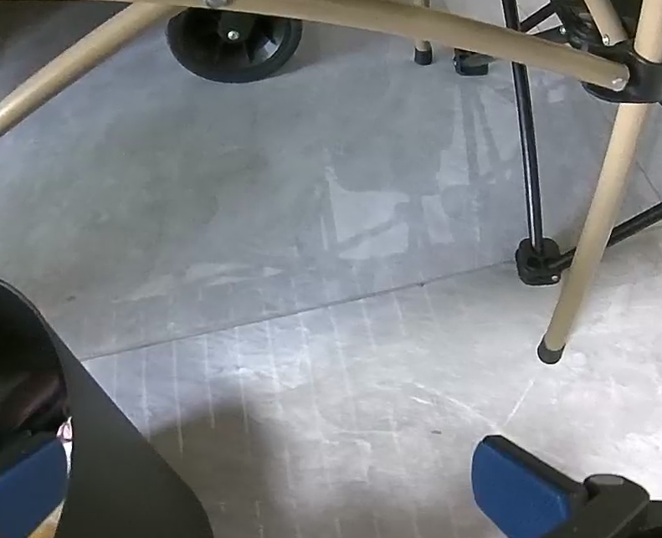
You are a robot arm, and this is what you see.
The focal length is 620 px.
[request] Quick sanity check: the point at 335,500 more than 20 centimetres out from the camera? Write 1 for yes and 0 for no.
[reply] 1
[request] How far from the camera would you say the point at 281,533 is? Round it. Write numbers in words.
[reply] forty-six centimetres
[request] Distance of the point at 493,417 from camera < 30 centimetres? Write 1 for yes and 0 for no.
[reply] 0
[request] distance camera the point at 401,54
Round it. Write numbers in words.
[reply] seventy-eight centimetres
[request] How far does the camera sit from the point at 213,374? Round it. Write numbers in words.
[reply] fifty-five centimetres
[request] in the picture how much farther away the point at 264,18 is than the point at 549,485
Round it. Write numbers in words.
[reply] sixty-two centimetres
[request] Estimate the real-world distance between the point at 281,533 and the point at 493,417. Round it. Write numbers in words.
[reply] twenty centimetres
